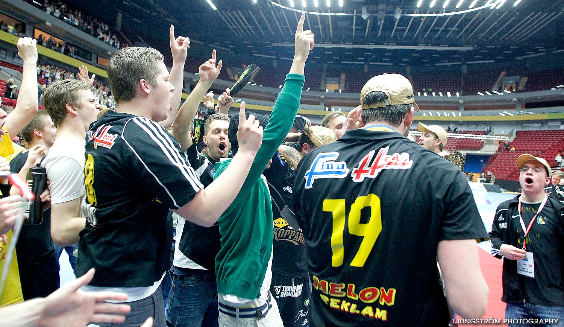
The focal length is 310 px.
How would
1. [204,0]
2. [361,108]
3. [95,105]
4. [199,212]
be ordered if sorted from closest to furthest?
1. [199,212]
2. [361,108]
3. [95,105]
4. [204,0]

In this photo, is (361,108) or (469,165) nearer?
(361,108)

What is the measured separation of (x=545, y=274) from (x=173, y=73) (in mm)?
3339

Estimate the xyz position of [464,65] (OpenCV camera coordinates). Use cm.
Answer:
(1741, -932, 2939)

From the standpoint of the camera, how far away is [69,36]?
1898 centimetres

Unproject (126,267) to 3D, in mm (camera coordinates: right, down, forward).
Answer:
(-635, 424, 1259)

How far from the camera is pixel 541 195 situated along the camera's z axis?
2.83m

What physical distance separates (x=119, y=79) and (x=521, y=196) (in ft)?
11.5

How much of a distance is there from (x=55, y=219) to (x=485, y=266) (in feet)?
20.5

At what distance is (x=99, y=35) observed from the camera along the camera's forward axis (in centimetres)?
2030

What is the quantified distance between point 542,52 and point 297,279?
32625 mm

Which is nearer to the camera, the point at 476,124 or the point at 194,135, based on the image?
the point at 194,135

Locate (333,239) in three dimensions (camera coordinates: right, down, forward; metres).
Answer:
(0.23, 0.34, 1.37)

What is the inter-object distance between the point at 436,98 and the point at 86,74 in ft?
103

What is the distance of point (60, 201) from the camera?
1541 mm

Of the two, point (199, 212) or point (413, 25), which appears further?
point (413, 25)

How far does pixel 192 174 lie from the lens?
1234 millimetres

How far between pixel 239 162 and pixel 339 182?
45cm

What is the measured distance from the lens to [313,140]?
244 centimetres

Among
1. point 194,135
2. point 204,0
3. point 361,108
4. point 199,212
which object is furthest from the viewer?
point 204,0

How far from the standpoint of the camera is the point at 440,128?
13.0 ft

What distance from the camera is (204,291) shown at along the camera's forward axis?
2090mm

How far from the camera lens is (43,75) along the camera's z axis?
50.0 feet
